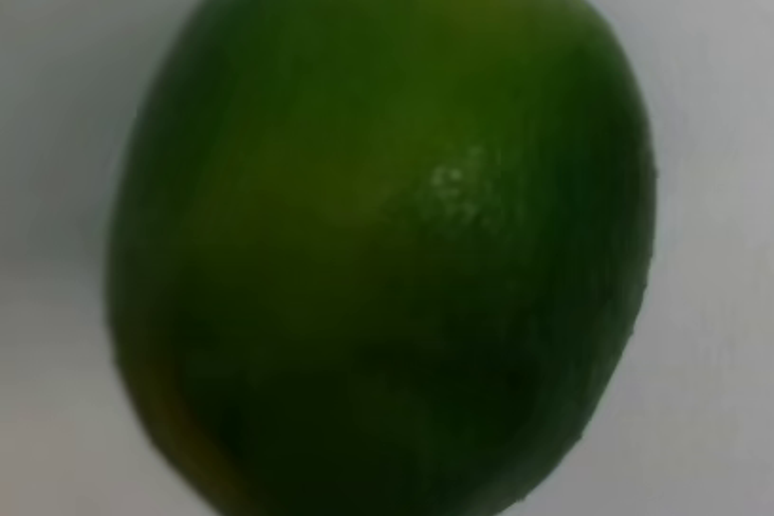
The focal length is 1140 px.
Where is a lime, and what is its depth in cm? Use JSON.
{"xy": [386, 222], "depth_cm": 11.7}
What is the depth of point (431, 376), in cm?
12.0
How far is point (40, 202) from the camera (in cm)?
18.3
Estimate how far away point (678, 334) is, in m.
0.178
